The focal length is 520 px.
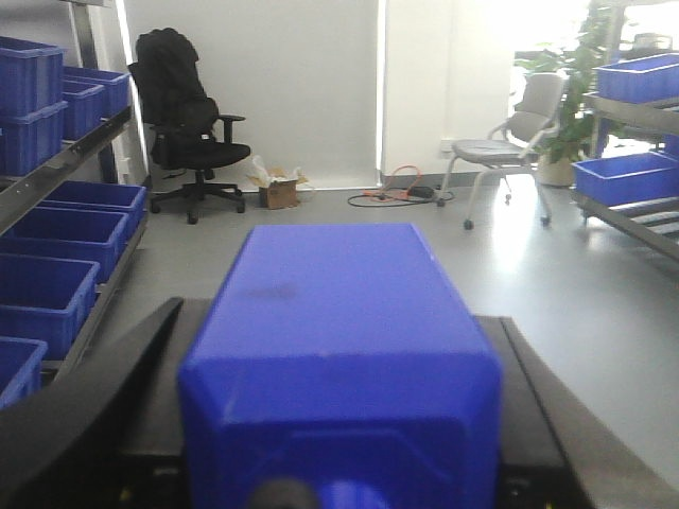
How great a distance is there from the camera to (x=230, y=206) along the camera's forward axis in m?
3.53

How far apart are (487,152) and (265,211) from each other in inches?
55.74

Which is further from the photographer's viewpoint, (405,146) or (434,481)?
(405,146)

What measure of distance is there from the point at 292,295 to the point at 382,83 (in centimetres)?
375.8

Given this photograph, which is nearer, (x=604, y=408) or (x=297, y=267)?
(x=297, y=267)

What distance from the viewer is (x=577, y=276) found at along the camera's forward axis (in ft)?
8.09

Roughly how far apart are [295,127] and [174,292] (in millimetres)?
1761

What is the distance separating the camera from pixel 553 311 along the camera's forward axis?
2.17m

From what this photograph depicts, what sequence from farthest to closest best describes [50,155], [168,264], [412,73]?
[412,73] > [168,264] > [50,155]

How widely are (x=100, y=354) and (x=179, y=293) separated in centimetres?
236.9

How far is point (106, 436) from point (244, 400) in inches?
0.81

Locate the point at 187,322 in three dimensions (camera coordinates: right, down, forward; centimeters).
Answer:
(-2.7, 1.8, 10.0)

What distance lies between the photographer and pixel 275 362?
0.07 meters

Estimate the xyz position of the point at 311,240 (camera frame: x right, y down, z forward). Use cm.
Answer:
(-0.3, 0.2, 11.0)

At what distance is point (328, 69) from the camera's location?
3.64 m

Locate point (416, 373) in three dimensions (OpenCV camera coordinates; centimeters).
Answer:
(1.1, 1.9, 6.8)

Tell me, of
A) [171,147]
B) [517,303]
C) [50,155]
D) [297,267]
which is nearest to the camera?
[297,267]

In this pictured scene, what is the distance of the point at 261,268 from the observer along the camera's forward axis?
97 millimetres

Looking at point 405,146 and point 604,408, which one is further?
point 405,146

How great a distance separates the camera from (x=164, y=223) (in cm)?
323.4

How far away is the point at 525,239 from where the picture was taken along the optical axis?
2.90 meters

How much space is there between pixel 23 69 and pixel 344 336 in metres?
1.52

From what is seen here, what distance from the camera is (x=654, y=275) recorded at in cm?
245.5
